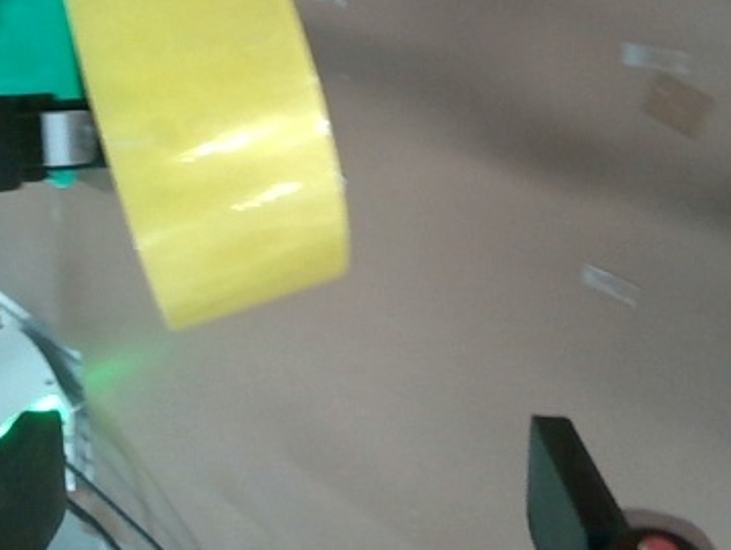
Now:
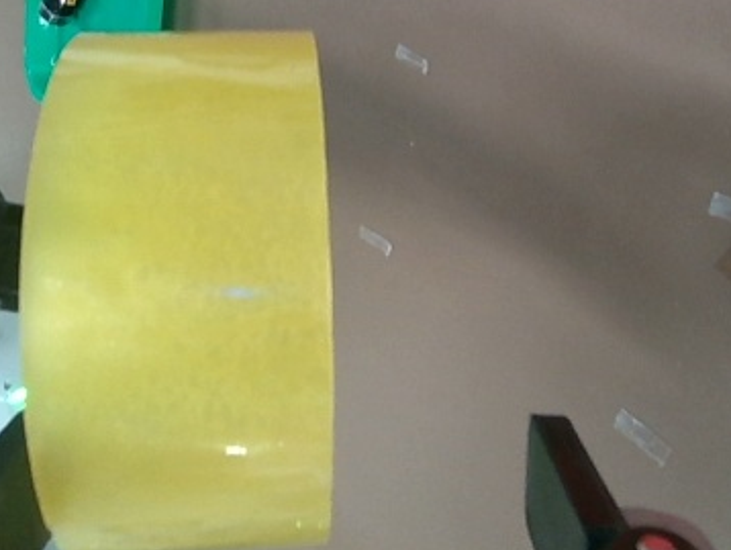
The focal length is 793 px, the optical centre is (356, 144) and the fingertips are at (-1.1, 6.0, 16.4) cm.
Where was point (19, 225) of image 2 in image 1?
[38, 112]
